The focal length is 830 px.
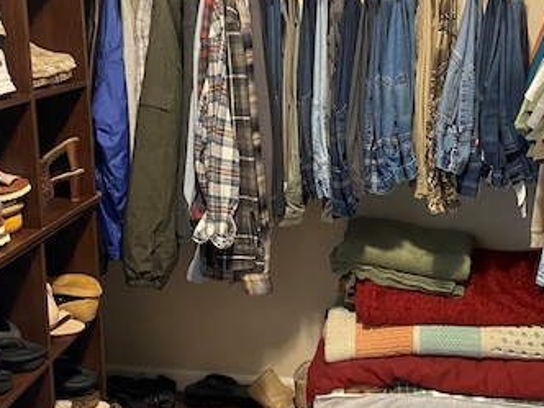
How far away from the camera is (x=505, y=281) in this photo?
254 cm

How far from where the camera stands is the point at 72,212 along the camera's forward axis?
2.06 meters

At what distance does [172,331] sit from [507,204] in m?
1.26

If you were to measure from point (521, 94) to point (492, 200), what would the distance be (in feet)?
1.83

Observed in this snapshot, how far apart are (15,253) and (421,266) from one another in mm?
1275

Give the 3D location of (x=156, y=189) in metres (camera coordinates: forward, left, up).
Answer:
(2.27, 0.32, 0.04)

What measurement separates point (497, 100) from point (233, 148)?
2.35 ft

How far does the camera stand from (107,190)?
233cm

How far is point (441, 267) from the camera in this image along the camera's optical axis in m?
2.53

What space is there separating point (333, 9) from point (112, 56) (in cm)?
63

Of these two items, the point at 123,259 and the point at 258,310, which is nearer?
the point at 123,259

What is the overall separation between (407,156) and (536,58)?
0.42 m

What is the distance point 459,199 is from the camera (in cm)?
257

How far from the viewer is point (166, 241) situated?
2.30m

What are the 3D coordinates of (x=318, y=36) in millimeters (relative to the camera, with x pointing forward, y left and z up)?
(2284, -129, 461)

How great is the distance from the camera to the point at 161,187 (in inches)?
89.5

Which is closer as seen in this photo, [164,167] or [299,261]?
[164,167]

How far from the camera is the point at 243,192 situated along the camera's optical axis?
2238mm

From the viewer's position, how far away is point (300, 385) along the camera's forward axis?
2.73m

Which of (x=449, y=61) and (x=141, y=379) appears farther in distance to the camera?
(x=141, y=379)

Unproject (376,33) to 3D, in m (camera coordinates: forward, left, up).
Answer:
(2.27, -0.29, 0.47)
